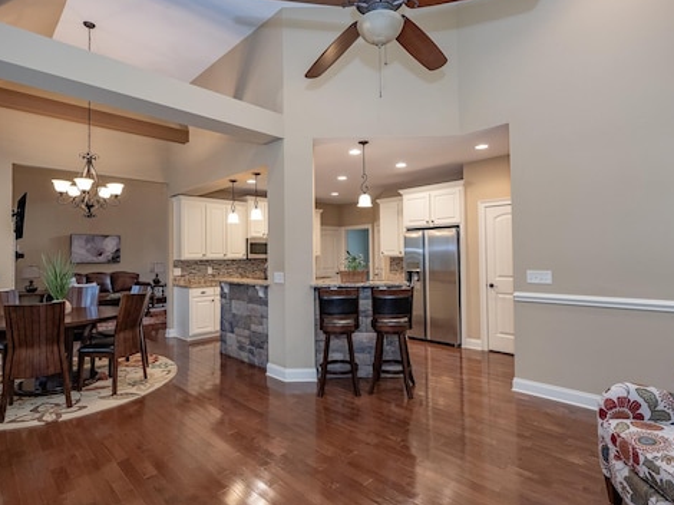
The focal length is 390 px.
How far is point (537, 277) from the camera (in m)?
3.605
